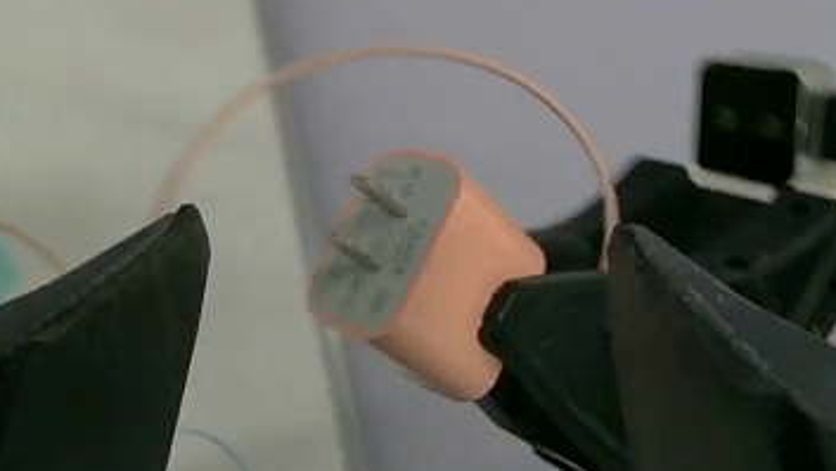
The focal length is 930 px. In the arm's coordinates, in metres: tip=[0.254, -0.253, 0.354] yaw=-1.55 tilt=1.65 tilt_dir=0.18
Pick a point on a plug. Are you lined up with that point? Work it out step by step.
Plug: pixel (422, 252)
Where the gripper would land if it went straight down: left of the picture
Offset right in the picture ≈ 0.034 m
Offset up in the picture ≈ 0.029 m
Picture right, in the arm's axes = (cos(yaw), sin(yaw)) = (cos(-1.55), sin(-1.55)) = (0.021, -1.000)
Picture up, in the arm's axes = (-sin(yaw), cos(yaw)) = (1.000, 0.021)
Move = offset right × picture right + offset up × picture up = 0.034 × (0.021, -1.000) + 0.029 × (1.000, 0.021) = (0.030, -0.033) m
New position = tip + move = (0.254, -0.253) + (0.030, -0.033) = (0.284, -0.286) m
Length of the move = √(0.030² + (-0.033)²) = 0.045 m
Lined up (within 0.02 m)? 0.045 ≥ 0.02, so no
